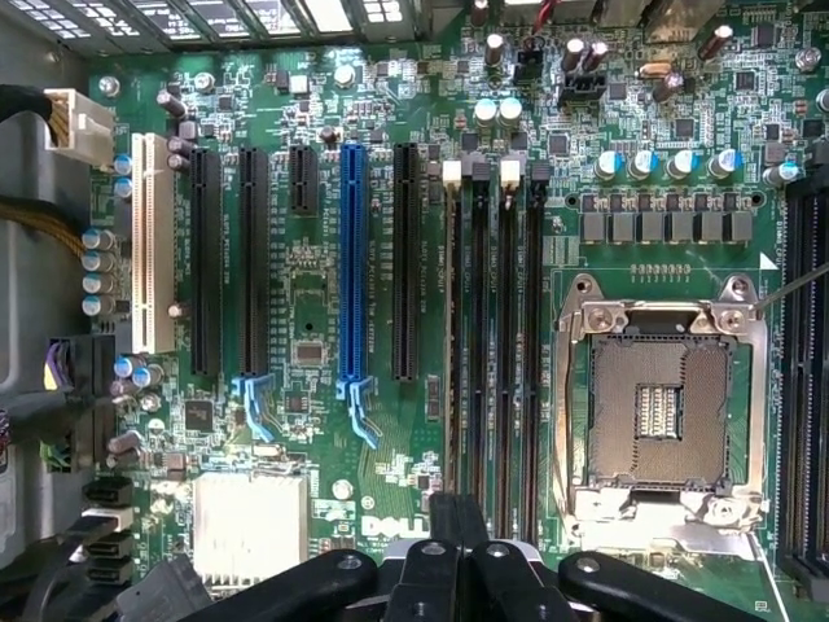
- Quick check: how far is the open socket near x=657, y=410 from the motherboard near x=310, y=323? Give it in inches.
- 5.5 inches
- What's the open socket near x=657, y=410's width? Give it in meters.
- 0.077 meters
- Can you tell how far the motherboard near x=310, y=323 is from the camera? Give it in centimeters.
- 20.6 centimeters
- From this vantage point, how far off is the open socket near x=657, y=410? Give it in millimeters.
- 192 millimeters
